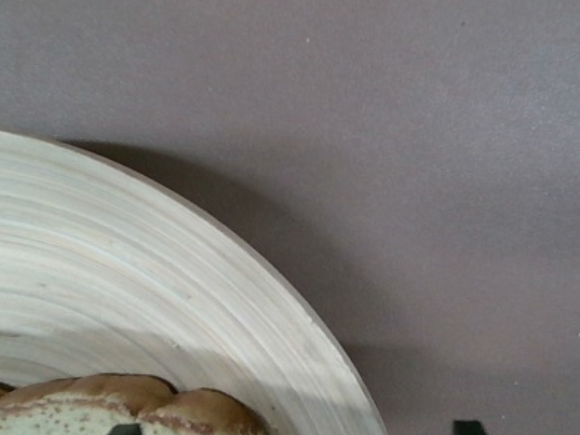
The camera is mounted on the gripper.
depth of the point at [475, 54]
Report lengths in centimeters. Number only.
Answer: 19.8
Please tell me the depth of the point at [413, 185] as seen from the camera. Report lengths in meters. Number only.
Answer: 0.206
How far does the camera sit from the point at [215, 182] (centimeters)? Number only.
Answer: 21.2
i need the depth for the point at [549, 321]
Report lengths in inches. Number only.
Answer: 8.2
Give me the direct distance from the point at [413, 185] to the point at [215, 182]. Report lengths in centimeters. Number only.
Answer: 7.2
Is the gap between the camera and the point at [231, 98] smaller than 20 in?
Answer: yes
